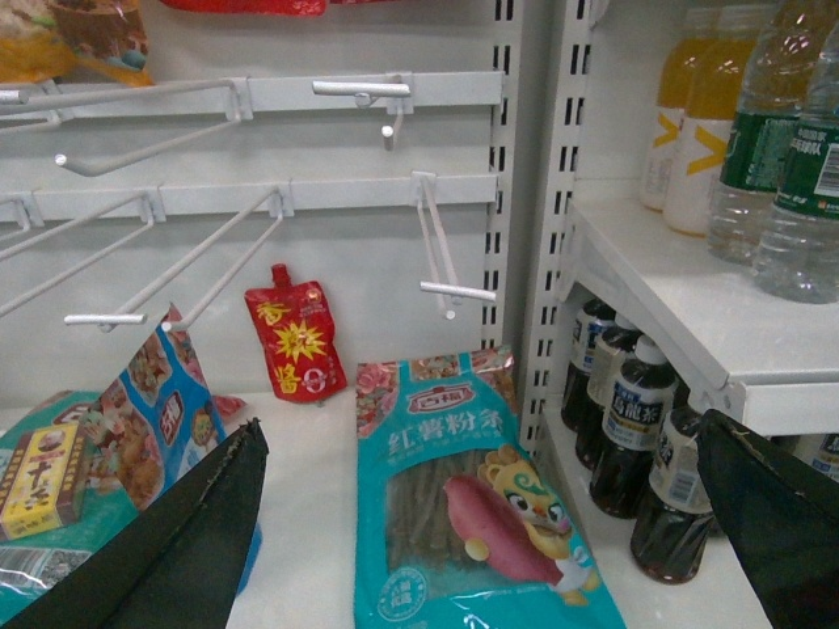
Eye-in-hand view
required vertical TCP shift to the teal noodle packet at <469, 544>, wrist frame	11.8 inches down
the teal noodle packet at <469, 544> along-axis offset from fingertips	8.1 inches
